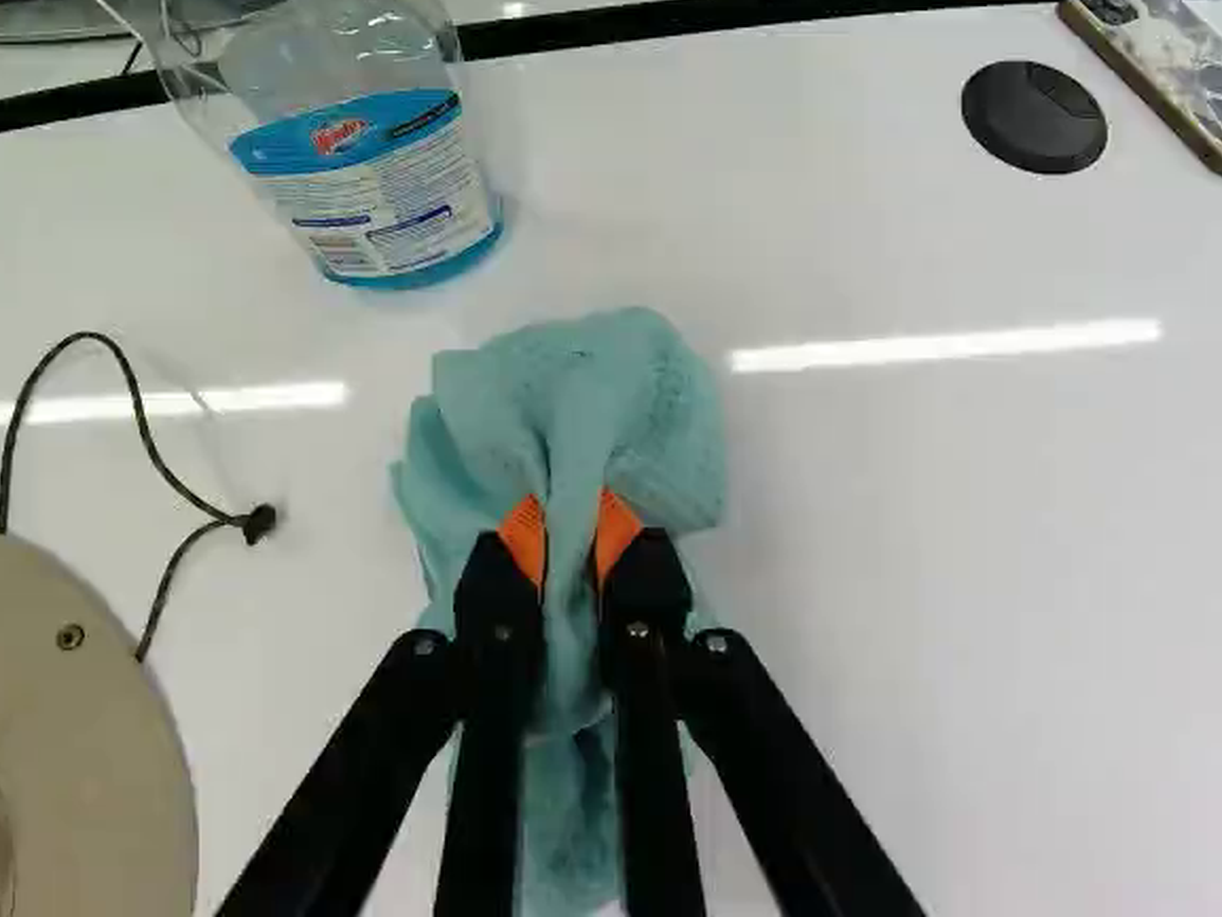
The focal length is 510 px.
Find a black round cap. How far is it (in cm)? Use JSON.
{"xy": [1036, 117], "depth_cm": 30.6}
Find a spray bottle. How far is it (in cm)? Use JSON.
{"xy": [378, 174], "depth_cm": 21.8}
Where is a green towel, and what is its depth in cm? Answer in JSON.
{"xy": [585, 409], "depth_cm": 15.4}
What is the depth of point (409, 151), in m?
0.215
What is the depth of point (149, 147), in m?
0.339
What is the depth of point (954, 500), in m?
0.251
